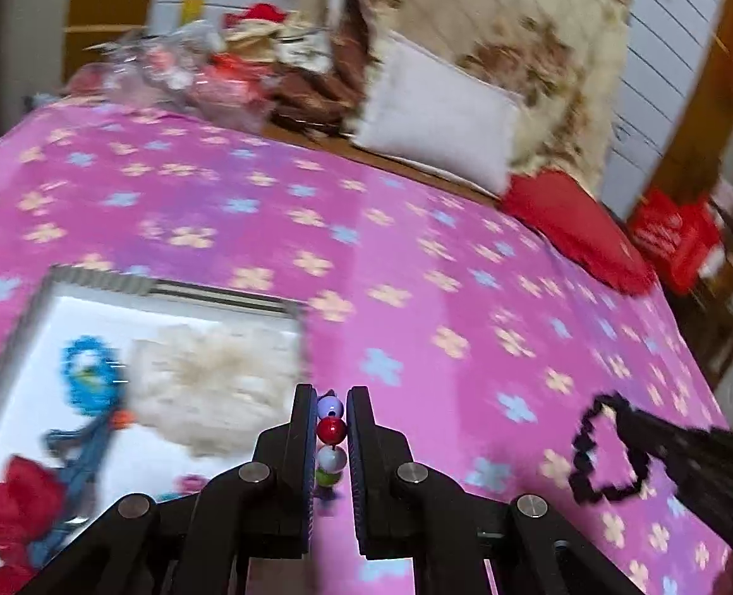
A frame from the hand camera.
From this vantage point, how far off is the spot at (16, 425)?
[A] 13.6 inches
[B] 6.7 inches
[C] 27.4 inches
[B] 6.7 inches
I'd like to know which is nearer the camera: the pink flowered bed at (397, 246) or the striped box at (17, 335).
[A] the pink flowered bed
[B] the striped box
[B] the striped box
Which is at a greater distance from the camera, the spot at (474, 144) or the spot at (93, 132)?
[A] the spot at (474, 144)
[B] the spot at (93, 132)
[A] the spot at (474, 144)
